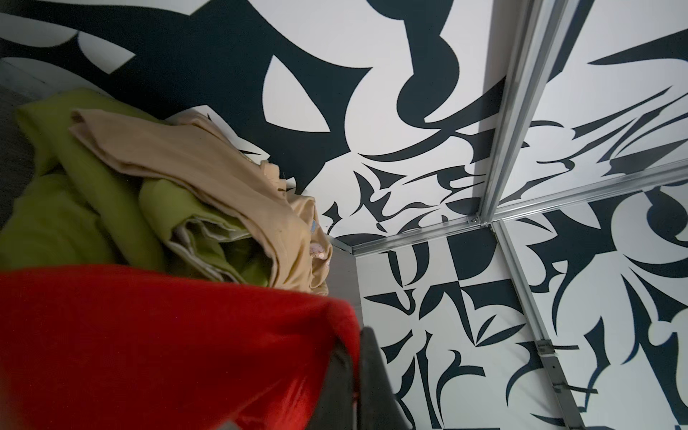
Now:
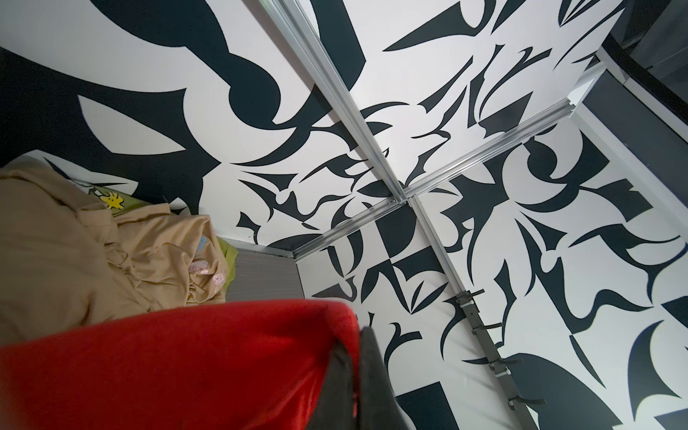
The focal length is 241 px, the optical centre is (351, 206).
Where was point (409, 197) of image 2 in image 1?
[493, 221]
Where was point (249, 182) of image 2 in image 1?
[360, 175]
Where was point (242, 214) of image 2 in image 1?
[334, 204]
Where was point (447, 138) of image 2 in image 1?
[569, 169]
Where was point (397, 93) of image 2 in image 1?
[563, 112]
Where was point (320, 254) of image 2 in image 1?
[379, 256]
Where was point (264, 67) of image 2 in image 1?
[459, 59]
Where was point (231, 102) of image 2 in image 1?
[402, 90]
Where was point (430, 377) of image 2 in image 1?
[489, 421]
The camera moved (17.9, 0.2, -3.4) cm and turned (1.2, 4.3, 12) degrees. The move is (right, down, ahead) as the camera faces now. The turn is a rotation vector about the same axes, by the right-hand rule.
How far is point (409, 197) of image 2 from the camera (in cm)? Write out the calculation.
Same point in image 1: (493, 221)
Lens distortion: small
Without the rotation = (493, 221) rotated by (-1.2, -4.3, -12) degrees = (470, 198)
Disparity in x = 470 - 409 = 61 px
Pixels from centre = 470 - 351 = 119 px
Depth = (focal length * move right - pixels from centre * move ahead) / disparity = (241 * 17.9 - 119 * (-3.4)) / 61 = (4313.9 - (-404.6)) / 61 = 4718.5 / 61 = 77.4 cm
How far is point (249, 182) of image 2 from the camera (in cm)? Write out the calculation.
Same point in image 1: (360, 175)
Lens distortion: small
Without the rotation = (360, 175) rotated by (-1.2, -4.3, -12) degrees = (336, 181)
Disparity in x = 336 - 249 = 87 px
Pixels from centre = 336 - 351 = -15 px
Depth = (focal length * move right - pixels from centre * move ahead) / disparity = (241 * 17.9 - (-15) * (-3.4)) / 87 = (4313.9 - 51) / 87 = 4262.9 / 87 = 49.0 cm
